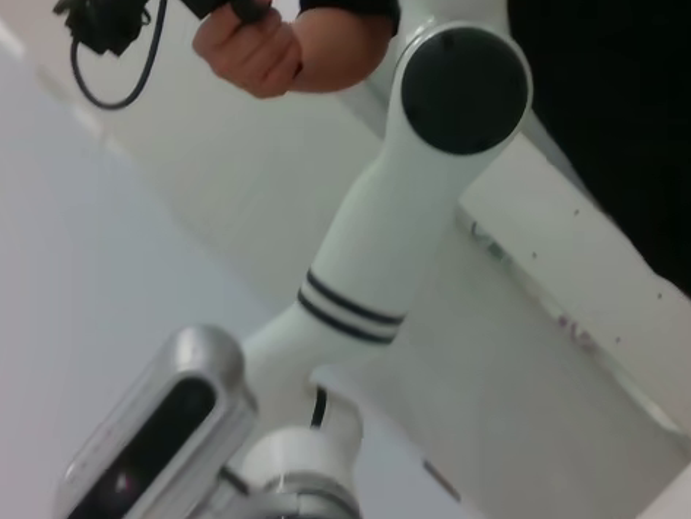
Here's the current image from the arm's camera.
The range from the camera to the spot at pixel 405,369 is 1.9 m.
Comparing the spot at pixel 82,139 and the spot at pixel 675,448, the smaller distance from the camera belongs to the spot at pixel 82,139.
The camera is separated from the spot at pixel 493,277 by 2.0 m.
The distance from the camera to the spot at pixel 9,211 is 0.7 m.
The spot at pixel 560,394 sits 1.9 m from the camera.
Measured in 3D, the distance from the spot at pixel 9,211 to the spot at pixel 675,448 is 1.7 m.
